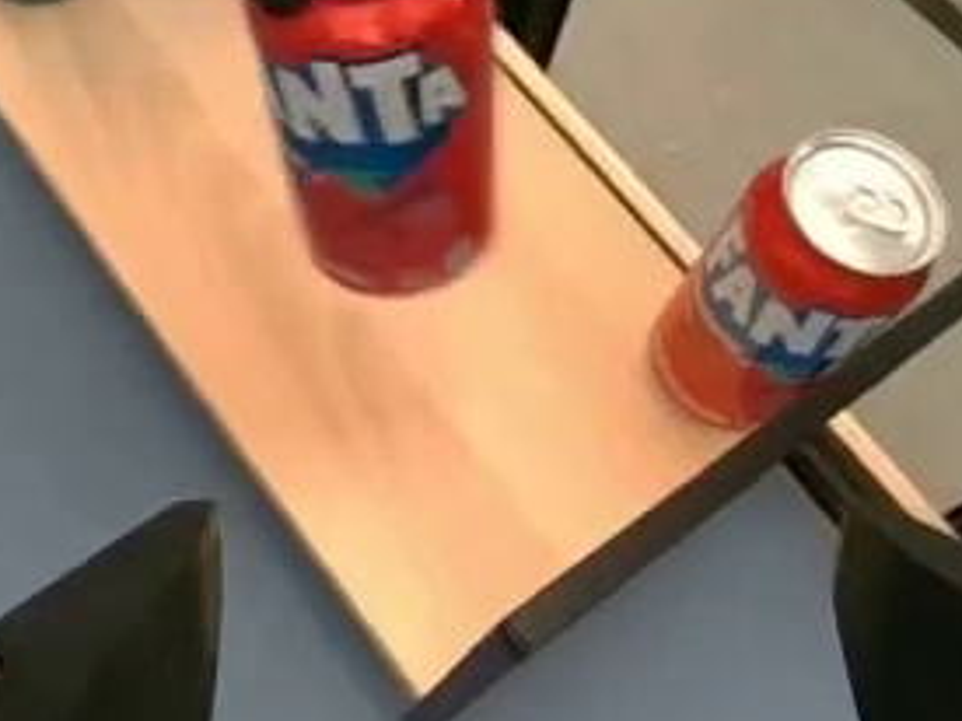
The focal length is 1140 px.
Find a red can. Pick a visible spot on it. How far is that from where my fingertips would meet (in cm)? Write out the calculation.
Where the fingertips would meet: at (548, 558), depth: about 10.9 cm
Red can: at (379, 57), depth: about 27.6 cm
Forward = object depth - fingertip depth = 27.6 - 10.9 = 16.7 cm
Right of the fingertips: about -2.5 cm
Down from the fingertips: about -9.3 cm
Distance = sqrt(forward^2 + right^2 + down^2) = sqrt(16.7^2 + (-2.5)^2 + (-9.3)^2) = 19.3 cm
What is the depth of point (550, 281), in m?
0.469
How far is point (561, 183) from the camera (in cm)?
49.1
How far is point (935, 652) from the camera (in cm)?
8.8
